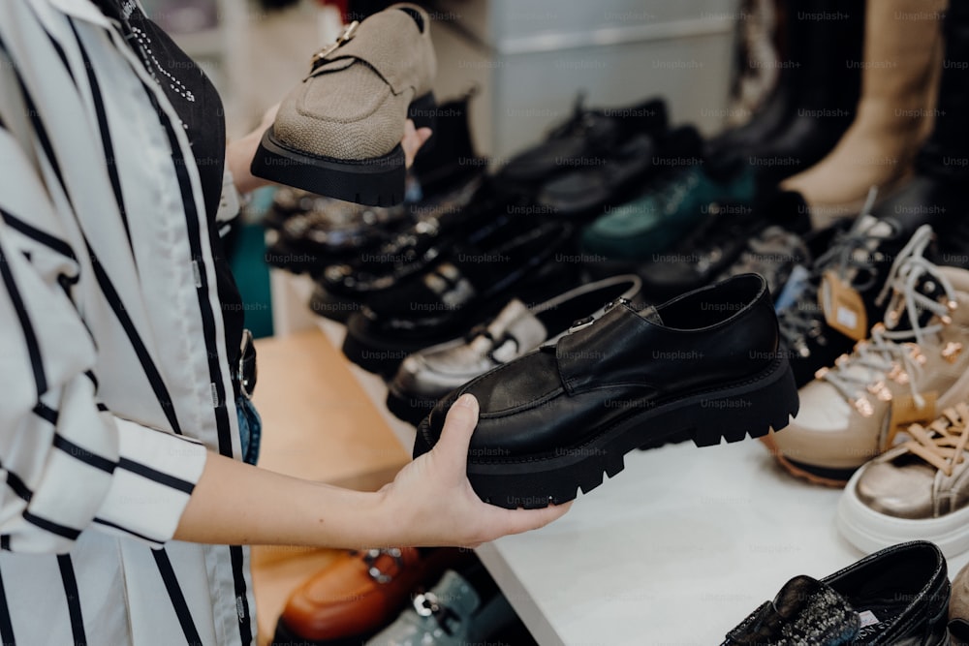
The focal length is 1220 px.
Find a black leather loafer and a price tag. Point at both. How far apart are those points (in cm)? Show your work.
Black leather loafer: at (623, 393), depth ≈ 83.7 cm
Price tag: at (843, 307), depth ≈ 95.4 cm
Offset in the image plane ≈ 19.5 cm
Depth offset = 95.4 - 83.7 = 11.7 cm
Straight-line distance = √(offset in the image plane² + depth offset²) = √(19.5² + 11.7²) = 22.7 cm
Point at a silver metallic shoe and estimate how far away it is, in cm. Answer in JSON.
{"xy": [497, 344], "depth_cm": 98.9}
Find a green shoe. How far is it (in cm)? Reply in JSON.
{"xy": [669, 211], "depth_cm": 124.0}
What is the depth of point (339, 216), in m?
1.34
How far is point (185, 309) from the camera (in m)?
0.76
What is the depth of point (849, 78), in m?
1.36
